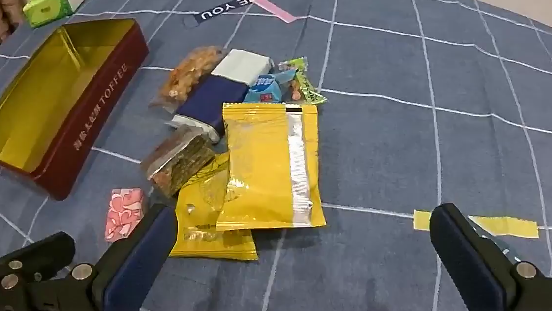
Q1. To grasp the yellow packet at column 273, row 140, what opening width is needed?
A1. Around 6.1 cm across.

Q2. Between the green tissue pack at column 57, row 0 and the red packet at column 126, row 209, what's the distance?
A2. I'd say 50.9 cm.

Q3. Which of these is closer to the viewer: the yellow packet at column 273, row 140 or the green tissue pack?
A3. The yellow packet is closest.

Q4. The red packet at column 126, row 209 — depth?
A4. 20.5 cm or so.

